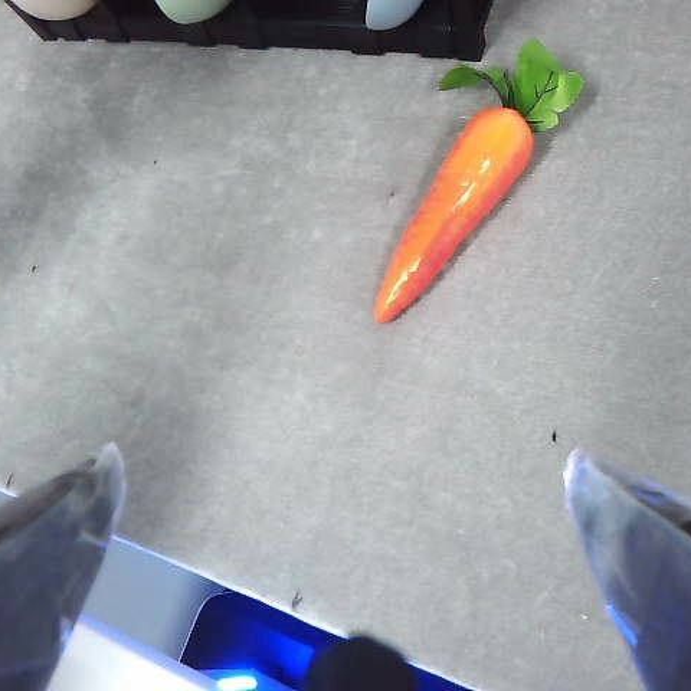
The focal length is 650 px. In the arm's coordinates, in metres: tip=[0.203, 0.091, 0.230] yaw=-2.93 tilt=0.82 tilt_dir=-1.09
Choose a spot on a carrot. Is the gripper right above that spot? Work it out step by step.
Carrot: at (455, 208)
Going straight down, the gripper lands at: (466, 564)
Offset right in the image: about 0.011 m
Offset up in the image: about 0.188 m
Image right, in the arm's axes = (cos(yaw), sin(yaw)) = (cos(-2.93), sin(-2.93)) = (-0.978, -0.210)
Image up, in the arm's axes = (-sin(yaw), cos(yaw)) = (0.210, -0.978)
Move = offset right * image right + offset up * image up = 0.011 * (-0.978, -0.210) + 0.188 * (0.210, -0.978) = (0.029, -0.186) m
Goal = tip + move = (0.203, 0.091) + (0.029, -0.186) = (0.232, -0.095) m
Distance to move = sqrt(0.029^2 + (-0.186)^2) = 0.188 m
Lined up (within 0.02 m)? 0.188 >= 0.02, so no
